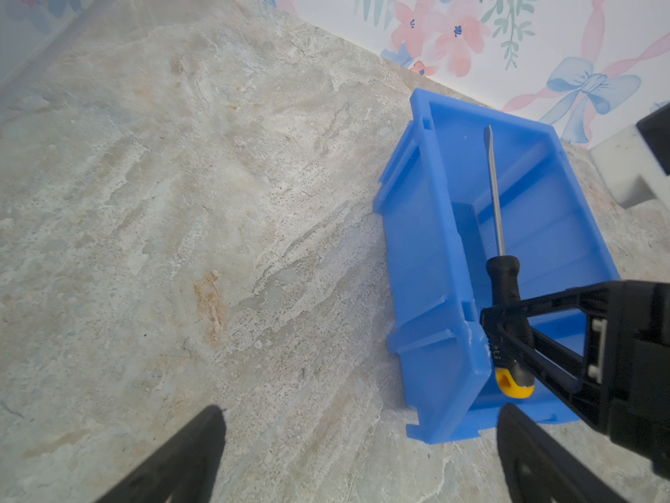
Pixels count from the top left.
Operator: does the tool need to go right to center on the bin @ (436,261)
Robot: Yes.
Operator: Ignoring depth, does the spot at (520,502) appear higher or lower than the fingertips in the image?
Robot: Lower.
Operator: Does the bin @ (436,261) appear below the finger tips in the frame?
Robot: No.
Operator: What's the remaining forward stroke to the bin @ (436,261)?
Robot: 0.106 meters.
